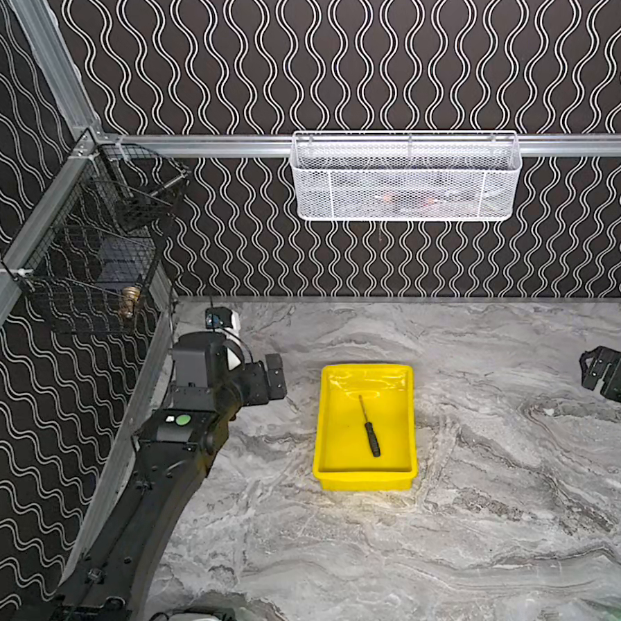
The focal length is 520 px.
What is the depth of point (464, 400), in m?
1.06
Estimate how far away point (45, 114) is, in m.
0.84
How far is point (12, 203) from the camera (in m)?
0.75
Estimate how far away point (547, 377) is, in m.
1.09
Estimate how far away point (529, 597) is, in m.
0.82
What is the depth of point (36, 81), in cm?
81.8
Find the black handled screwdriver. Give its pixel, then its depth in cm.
(375, 450), 96.4 cm
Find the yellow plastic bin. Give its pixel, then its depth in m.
(344, 459), 0.959 m
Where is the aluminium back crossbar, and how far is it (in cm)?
(149, 145), 93.8 cm
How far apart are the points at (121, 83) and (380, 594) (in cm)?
96.0
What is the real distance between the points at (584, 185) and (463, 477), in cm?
62.9
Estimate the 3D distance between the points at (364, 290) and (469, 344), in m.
0.29
